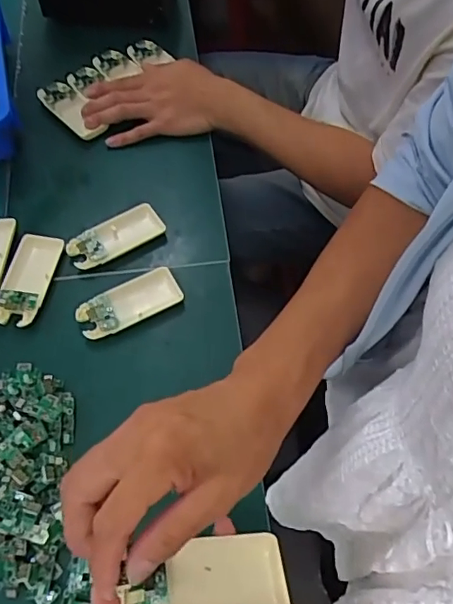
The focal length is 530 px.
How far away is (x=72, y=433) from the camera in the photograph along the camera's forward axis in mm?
511

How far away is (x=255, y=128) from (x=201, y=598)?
0.543 m

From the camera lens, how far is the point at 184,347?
0.554 meters

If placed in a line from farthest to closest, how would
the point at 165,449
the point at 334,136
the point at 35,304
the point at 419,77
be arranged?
1. the point at 334,136
2. the point at 35,304
3. the point at 419,77
4. the point at 165,449

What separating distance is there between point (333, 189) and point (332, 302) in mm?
377

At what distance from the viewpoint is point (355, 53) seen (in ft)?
2.303

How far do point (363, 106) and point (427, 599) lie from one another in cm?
62.5

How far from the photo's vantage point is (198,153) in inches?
27.26

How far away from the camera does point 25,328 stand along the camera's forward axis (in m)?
0.555

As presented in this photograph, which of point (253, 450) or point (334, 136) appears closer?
point (253, 450)

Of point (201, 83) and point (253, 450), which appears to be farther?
point (201, 83)

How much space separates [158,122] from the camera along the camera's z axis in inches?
27.34

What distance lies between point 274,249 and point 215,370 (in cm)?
37.3

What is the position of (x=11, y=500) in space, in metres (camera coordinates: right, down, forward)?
(-0.184, 0.169, 0.477)

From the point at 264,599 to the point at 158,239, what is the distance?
15.68 inches

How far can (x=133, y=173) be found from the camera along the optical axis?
66.6 centimetres

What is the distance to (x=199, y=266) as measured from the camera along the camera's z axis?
0.604m

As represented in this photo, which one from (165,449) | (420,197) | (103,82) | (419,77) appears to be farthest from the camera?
(103,82)

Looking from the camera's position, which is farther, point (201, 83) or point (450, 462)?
point (201, 83)

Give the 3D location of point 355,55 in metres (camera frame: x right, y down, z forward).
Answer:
(0.176, -0.337, 0.704)

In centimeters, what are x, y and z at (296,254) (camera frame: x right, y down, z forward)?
(11.8, -7.9, 88.3)

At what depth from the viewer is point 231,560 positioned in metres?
0.319

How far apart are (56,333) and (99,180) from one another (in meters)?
0.206
